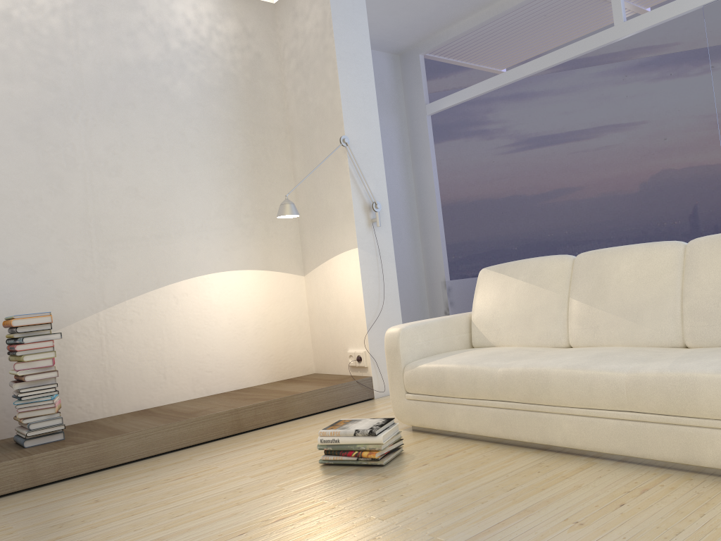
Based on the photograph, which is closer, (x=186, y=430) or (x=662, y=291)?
(x=662, y=291)

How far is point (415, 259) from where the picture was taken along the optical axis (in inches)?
295

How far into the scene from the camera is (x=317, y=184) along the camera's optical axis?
15.8 ft

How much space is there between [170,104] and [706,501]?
13.0 feet

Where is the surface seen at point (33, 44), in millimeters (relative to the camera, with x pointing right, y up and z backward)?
(-2041, 1413, -3897)

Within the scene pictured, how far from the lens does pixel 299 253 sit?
197 inches

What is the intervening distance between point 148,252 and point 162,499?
2.01 meters

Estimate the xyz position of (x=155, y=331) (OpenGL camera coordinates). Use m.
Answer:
(-1.38, -0.41, -4.21)

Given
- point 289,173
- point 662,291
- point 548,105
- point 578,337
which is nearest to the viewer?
point 662,291

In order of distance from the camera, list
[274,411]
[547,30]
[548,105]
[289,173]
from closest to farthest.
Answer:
[274,411] < [289,173] < [547,30] < [548,105]

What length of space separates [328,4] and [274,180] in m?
1.36

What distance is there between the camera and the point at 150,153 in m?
4.31

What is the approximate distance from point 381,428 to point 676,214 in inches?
350

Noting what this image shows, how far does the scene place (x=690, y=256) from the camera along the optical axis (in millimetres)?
2830

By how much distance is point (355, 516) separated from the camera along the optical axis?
2190mm

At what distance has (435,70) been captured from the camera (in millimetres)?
11164

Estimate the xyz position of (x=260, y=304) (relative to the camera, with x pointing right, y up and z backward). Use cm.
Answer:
(-76, -26, -474)

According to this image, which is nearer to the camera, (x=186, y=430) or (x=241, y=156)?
(x=186, y=430)

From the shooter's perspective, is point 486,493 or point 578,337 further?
point 578,337

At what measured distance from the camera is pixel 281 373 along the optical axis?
189 inches

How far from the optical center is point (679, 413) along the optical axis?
2.25 m

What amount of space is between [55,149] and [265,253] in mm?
1604

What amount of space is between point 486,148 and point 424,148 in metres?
3.48
